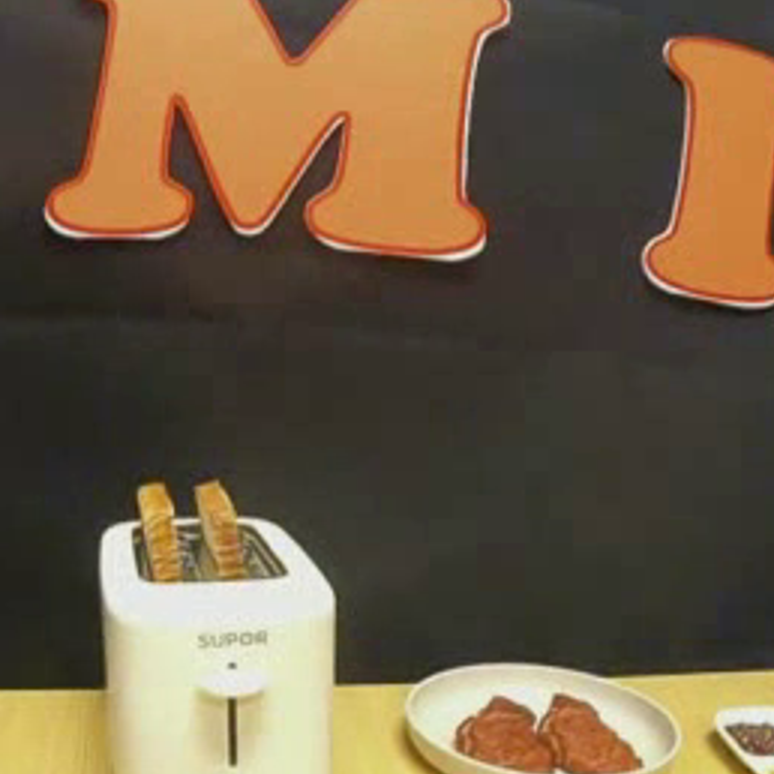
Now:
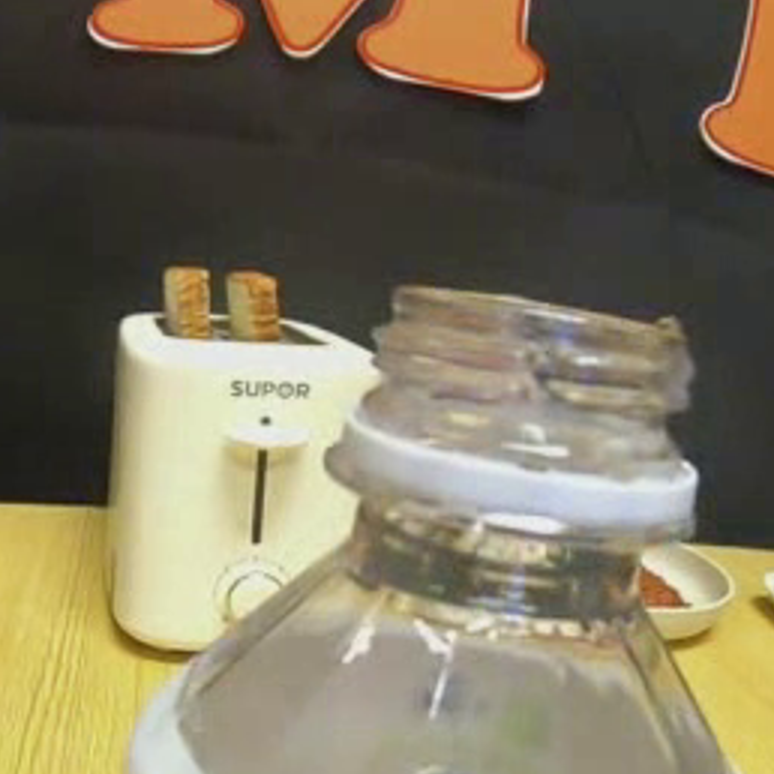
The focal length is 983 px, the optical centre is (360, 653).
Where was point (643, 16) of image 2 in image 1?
[580, 150]
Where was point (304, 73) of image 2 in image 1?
[255, 249]
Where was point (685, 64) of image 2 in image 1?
[623, 197]
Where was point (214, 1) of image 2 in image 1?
[163, 180]
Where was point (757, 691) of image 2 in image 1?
out of view
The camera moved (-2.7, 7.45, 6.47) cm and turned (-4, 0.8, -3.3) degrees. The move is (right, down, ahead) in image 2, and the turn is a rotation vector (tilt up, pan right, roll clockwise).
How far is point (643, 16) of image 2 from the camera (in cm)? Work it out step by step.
Match in image 1: (580, 150)
Lens distortion: too large to triangulate
Depth by eye: about 59.3 cm
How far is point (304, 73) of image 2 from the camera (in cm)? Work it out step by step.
Match in image 1: (255, 249)
Lens distortion: too large to triangulate
Depth by eye: about 57.1 cm
